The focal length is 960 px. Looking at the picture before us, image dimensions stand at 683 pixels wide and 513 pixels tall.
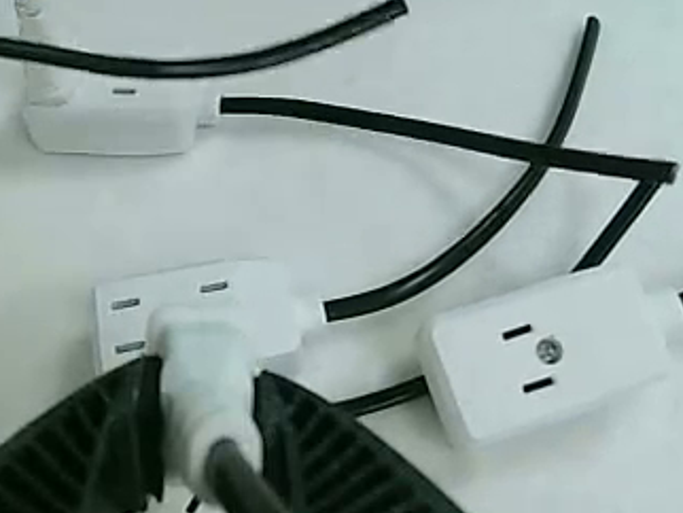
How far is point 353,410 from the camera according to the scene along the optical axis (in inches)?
9.18

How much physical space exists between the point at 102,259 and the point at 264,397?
147 millimetres

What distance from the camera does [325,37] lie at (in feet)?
0.954

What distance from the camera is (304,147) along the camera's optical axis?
27.5 centimetres

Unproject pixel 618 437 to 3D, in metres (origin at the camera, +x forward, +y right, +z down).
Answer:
(0.229, 0.062, 0.041)

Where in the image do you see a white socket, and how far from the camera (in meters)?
(185, 295), 0.229 meters

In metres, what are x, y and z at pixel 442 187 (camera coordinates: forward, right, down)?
(0.265, 0.027, -0.019)

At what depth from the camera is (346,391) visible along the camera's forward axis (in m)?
0.238

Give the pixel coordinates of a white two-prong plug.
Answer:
(200, 352)

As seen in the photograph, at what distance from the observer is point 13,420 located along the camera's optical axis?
0.239 metres

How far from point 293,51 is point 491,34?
0.058 metres

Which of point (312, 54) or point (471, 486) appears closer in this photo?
point (471, 486)

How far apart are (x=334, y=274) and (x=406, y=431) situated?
46 mm

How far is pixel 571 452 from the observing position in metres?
0.228

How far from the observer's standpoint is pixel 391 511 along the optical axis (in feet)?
0.335

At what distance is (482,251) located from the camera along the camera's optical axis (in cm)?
25.5

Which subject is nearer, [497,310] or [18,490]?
[18,490]

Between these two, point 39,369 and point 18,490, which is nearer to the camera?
point 18,490

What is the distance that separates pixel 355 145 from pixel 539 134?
5.0cm
